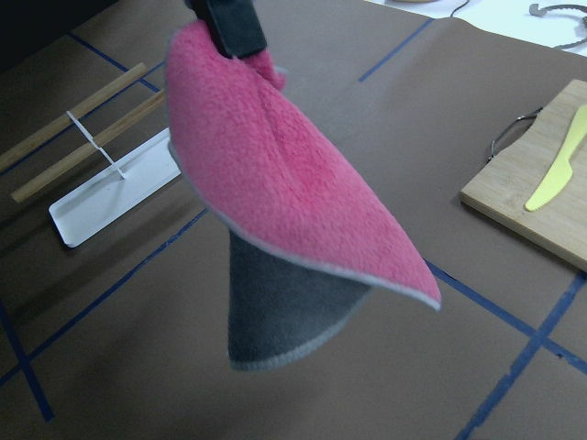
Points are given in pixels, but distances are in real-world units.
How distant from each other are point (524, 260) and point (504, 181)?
0.096 m

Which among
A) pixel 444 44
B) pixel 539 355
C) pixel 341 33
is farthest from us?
pixel 341 33

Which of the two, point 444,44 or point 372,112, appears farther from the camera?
point 444,44

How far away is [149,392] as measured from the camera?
445mm

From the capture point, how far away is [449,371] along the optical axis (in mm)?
387

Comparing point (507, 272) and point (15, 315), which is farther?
point (15, 315)

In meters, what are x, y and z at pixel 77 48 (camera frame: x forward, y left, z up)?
(1.005, 0.516, 0.405)

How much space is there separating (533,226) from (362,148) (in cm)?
23.5

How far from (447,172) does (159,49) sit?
0.681 metres

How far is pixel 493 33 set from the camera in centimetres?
66.4

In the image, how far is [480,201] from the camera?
1.541 ft

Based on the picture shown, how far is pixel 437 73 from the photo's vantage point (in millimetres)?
638

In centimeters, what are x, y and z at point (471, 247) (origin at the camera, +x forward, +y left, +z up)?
(45.5, -19.0, -3.2)

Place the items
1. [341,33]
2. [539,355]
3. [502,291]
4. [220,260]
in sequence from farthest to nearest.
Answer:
[341,33] > [220,260] > [502,291] > [539,355]

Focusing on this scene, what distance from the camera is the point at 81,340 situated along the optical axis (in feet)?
1.657

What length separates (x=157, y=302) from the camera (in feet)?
1.675

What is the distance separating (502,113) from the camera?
0.560 metres

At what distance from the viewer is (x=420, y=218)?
49.2cm

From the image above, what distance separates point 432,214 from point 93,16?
1050 millimetres

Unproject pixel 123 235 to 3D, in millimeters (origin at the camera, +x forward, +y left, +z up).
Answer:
(594, 240, -23)

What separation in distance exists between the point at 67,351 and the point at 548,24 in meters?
0.965

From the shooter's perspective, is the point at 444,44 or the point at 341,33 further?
the point at 341,33

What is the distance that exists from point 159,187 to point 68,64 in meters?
0.546
